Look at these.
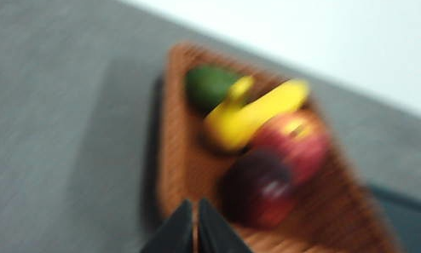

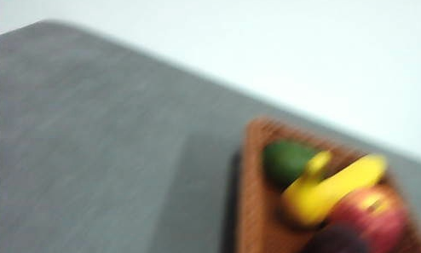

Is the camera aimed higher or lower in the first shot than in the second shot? lower
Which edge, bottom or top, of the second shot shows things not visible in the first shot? top
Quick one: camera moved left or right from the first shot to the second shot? left
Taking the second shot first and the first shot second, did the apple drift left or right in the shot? left
